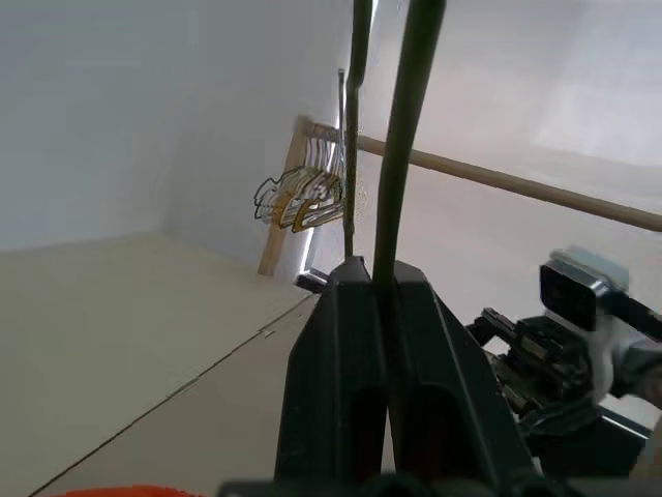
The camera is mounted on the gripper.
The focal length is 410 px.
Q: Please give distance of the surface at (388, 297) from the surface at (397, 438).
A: ~2.4 centimetres
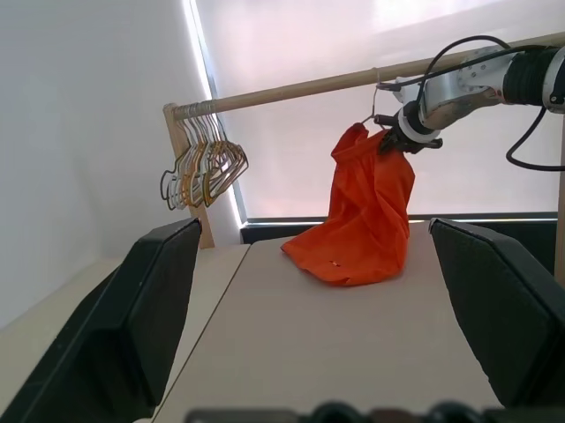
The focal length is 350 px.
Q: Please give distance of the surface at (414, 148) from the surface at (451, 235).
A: ~49.8 centimetres
